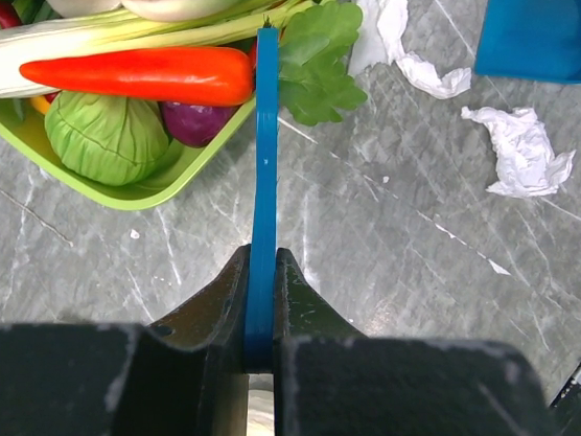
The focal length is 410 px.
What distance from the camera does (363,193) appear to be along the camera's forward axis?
404mm

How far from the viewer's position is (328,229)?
0.406 metres

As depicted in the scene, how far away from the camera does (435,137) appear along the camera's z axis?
0.401 metres

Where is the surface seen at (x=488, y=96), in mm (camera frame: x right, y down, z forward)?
(194, -119, 398)

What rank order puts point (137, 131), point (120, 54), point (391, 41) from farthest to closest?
point (391, 41), point (137, 131), point (120, 54)

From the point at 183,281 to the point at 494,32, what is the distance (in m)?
0.395

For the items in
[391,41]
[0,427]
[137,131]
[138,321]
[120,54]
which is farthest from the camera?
[138,321]

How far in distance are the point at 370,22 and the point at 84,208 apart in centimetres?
34.1

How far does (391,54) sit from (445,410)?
1.336 ft

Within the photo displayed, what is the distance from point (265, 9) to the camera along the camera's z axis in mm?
339

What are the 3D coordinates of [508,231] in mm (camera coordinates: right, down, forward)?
(212, 13, 400)

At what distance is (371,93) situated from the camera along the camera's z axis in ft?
1.321

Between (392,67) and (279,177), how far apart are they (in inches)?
6.12

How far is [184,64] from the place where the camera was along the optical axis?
0.301 meters

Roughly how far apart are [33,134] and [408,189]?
1.147 ft

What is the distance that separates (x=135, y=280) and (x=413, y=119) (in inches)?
12.66

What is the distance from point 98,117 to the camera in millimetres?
313

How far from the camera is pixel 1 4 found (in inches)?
13.49

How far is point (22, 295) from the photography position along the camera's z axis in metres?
0.418

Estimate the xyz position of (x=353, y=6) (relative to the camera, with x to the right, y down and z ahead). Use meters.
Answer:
(0.048, -0.161, 0.307)

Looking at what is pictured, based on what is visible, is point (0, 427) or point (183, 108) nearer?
point (0, 427)

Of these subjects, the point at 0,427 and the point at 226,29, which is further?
the point at 226,29

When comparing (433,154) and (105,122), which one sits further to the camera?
(433,154)
